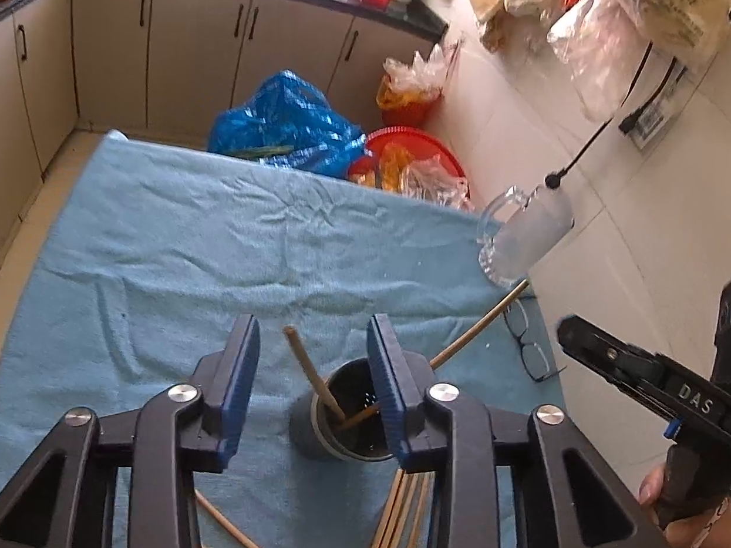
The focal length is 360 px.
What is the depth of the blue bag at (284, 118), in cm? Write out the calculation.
Physical span: about 29.6 cm
Opposite edges: (232, 107), (366, 136)
Apparent span = sqrt((366 - 232)^2 + (136 - 107)^2) = 137 px
Distance from the camera = focal length * physical span / apparent span = 360 * 29.6 / 137 = 77.8 cm
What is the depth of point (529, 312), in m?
0.488
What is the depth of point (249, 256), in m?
0.411
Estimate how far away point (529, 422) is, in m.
0.062
